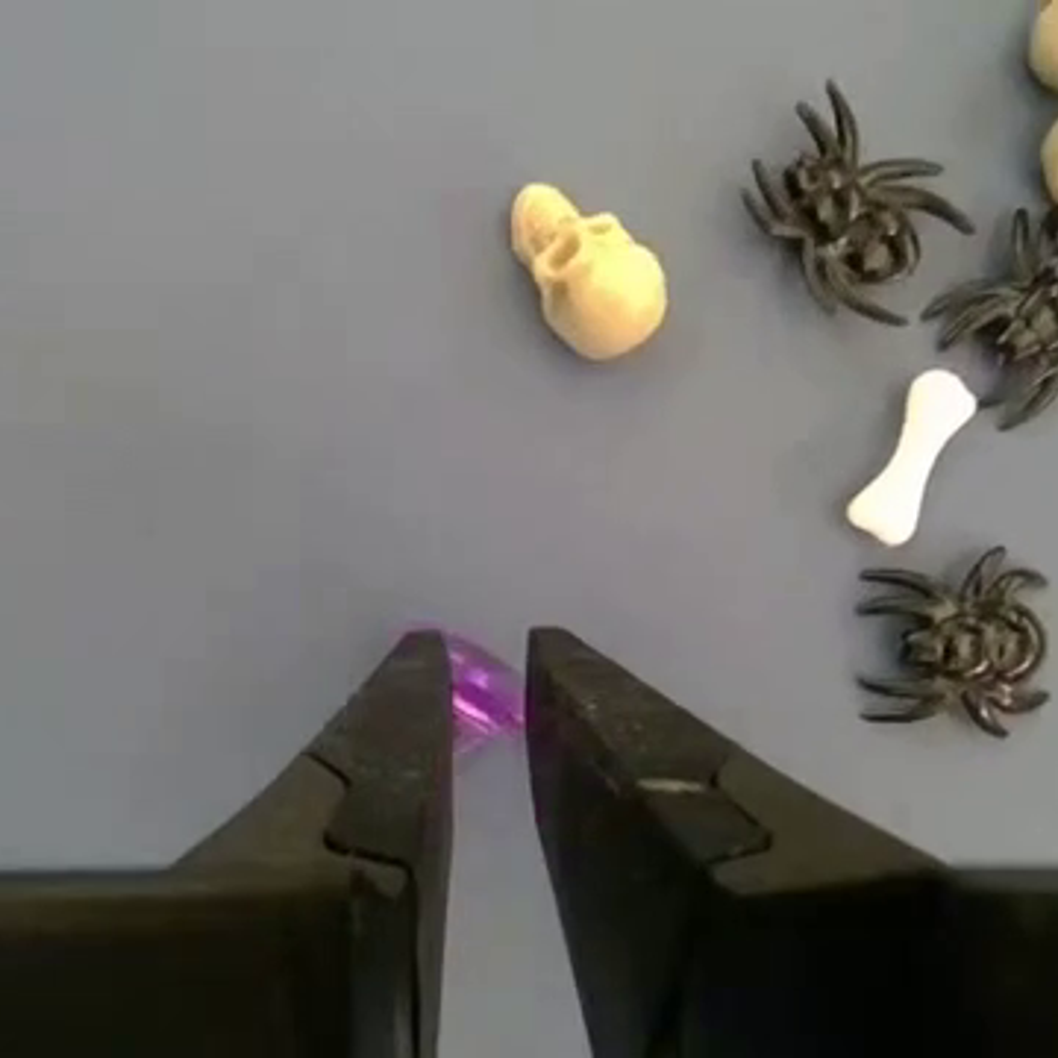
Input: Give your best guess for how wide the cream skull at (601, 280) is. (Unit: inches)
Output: 0.5 in.
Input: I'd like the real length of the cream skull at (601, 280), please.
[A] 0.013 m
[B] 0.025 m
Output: [B] 0.025 m
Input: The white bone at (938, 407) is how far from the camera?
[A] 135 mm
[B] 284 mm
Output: [A] 135 mm
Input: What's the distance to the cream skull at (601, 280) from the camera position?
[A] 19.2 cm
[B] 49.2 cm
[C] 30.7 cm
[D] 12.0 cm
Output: [D] 12.0 cm
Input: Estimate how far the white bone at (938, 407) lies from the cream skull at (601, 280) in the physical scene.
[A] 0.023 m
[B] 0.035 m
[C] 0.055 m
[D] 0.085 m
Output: [C] 0.055 m
